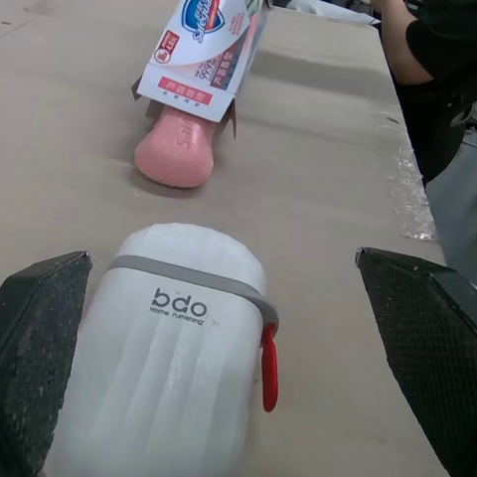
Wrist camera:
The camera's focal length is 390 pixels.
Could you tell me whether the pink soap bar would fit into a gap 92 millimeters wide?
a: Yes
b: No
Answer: a
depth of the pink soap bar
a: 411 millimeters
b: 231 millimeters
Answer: b
